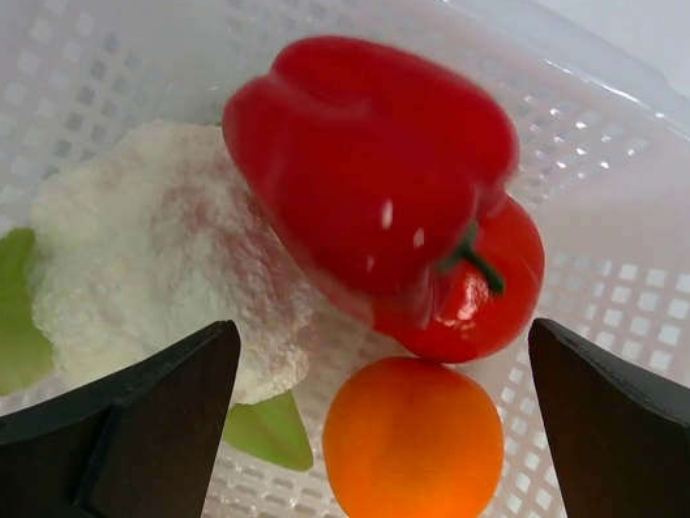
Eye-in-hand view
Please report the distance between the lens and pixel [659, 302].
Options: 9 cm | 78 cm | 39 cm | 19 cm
19 cm
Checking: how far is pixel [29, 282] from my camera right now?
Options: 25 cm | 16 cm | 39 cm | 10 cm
16 cm
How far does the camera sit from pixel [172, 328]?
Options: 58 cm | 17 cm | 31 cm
17 cm
